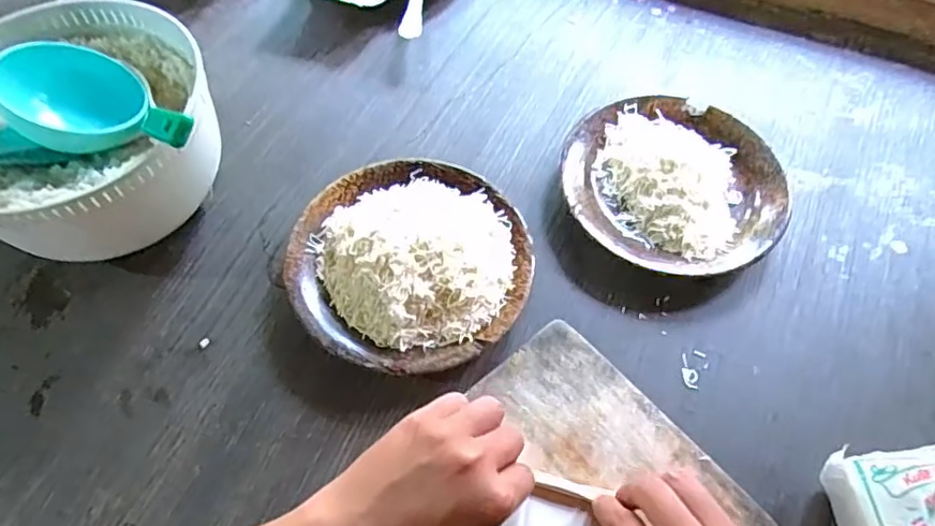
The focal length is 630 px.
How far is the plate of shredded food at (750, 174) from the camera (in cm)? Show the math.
Edges: (561, 188), (790, 188)
True span ≈ 19.5 cm
Apparent span = 790 − 561 = 229 px
Distance = focal length × true span / apparent span = 630 × 19.5 / 229 = 53.6 cm
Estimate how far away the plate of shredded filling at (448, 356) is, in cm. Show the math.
Edges: (282, 266), (535, 266)
True span ≈ 19.6 cm
Apparent span = 535 − 282 = 253 px
Distance = focal length × true span / apparent span = 630 × 19.6 / 253 = 48.8 cm
